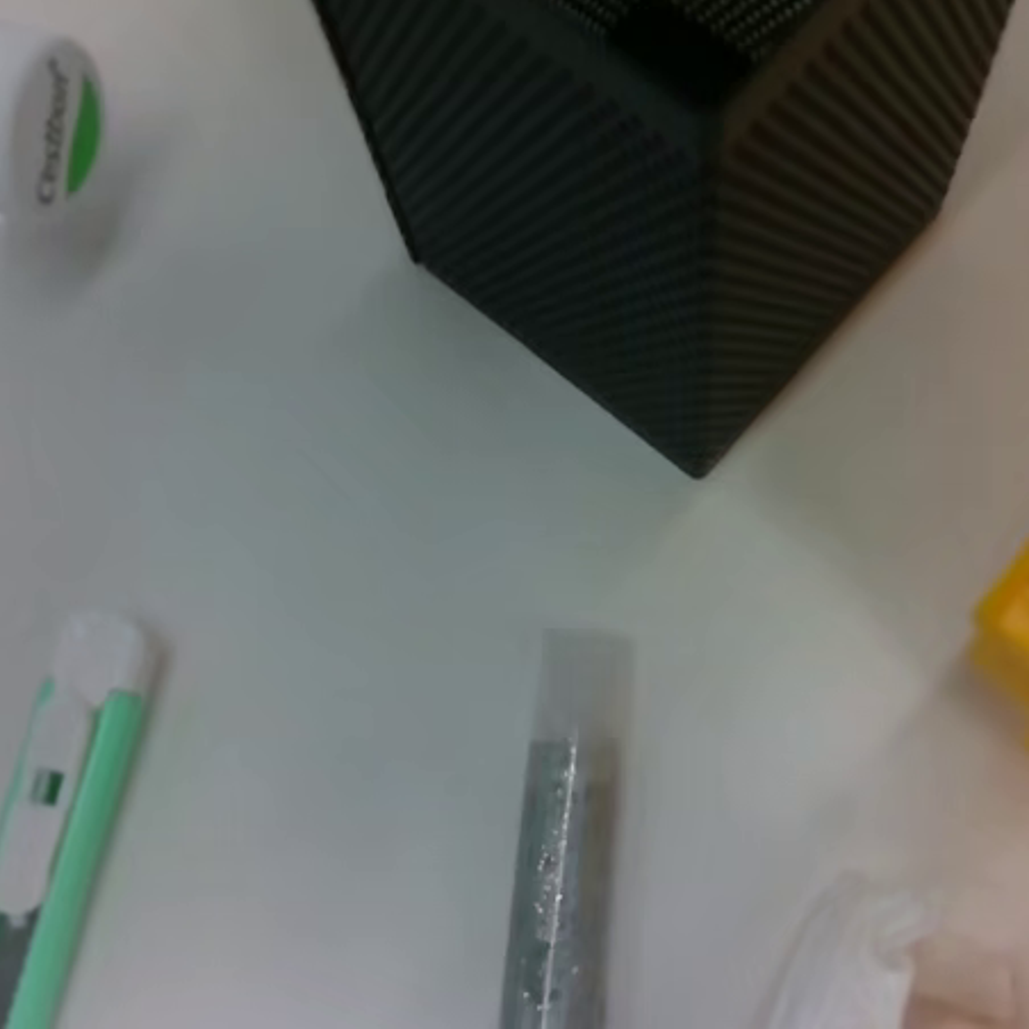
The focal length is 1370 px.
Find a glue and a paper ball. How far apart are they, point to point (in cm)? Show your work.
Glue: at (558, 870), depth ≈ 21.6 cm
Paper ball: at (866, 961), depth ≈ 20.7 cm
Gap across the image ≈ 4.7 cm
Depth gap = 21.6 - 20.7 = 0.9 cm
Straight-line distance = sqrt(gap across the image^2 + depth gap^2) = sqrt(4.7^2 + 0.9^2) = 4.8 cm
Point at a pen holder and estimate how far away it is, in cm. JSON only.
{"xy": [647, 144], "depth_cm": 15.9}
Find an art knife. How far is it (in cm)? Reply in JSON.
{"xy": [44, 848], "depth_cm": 22.2}
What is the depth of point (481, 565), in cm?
23.7
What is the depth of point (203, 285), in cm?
25.9
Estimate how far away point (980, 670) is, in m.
0.226
